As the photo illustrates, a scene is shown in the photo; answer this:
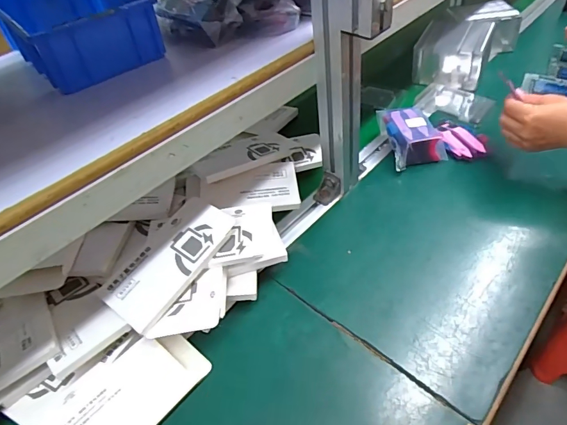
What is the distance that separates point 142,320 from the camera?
1.434 ft

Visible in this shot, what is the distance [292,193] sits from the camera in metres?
0.56

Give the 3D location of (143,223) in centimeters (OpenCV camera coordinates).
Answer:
(-18.2, 1.5, 54.1)

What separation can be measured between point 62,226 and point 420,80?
70.4 centimetres

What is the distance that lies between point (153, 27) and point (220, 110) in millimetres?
127

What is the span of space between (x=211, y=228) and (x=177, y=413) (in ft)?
0.65

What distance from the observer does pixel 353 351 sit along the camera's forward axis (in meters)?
0.45

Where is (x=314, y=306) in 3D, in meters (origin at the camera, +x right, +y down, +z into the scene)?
(0.039, 0.114, 0.490)

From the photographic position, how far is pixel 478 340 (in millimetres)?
439

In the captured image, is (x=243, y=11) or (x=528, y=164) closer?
(x=243, y=11)

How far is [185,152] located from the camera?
0.40 meters

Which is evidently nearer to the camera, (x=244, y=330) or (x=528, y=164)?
(x=244, y=330)

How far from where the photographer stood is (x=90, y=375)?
44.6cm

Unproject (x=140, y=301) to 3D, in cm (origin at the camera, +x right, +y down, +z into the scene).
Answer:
(-15.4, 9.6, 44.9)

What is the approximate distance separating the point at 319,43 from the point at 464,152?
1.048 ft

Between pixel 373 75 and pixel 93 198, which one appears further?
pixel 373 75

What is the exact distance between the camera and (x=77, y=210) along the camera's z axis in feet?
1.14

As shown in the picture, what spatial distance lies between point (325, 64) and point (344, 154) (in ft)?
0.42

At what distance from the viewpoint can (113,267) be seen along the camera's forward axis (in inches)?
19.41

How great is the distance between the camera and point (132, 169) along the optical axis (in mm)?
374

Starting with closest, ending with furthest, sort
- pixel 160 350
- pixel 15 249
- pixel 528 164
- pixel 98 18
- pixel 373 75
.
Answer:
pixel 15 249 → pixel 98 18 → pixel 160 350 → pixel 528 164 → pixel 373 75

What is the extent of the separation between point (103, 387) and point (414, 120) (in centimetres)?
55.7

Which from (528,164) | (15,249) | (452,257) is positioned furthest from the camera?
(528,164)
